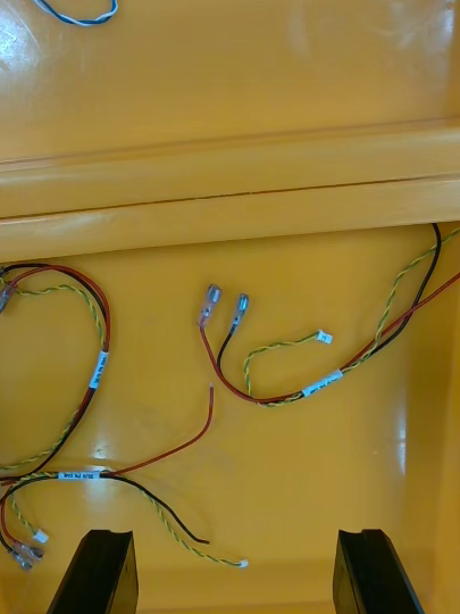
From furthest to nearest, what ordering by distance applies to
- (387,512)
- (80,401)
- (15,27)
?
(387,512), (80,401), (15,27)

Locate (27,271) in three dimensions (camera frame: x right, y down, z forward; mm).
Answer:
(-104, -18, 231)

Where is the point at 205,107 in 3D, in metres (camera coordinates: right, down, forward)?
(-0.011, -0.090, 0.206)

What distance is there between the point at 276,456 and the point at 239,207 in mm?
168

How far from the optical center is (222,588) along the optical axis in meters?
0.304

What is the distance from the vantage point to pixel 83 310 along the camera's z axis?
23.8 centimetres

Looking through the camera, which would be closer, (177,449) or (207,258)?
(207,258)

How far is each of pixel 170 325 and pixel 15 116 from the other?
0.122 metres

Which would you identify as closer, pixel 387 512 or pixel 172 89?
pixel 172 89

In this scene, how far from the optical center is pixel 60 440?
263mm

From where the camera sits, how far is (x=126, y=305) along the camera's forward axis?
0.776 ft

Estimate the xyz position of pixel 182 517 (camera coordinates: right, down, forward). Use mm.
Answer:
(-31, 136, 283)

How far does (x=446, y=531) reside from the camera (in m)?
0.269

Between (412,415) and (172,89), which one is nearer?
(172,89)

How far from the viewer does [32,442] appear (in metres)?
0.266

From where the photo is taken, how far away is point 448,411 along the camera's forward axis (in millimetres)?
254

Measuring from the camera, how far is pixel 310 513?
0.281 metres

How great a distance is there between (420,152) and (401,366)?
0.133 meters

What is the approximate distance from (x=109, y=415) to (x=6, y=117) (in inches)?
6.35

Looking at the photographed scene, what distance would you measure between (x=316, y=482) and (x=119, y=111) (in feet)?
0.762

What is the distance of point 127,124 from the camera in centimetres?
20.8

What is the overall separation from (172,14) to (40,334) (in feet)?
0.547

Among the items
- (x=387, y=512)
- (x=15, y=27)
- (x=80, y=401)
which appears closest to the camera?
(x=15, y=27)
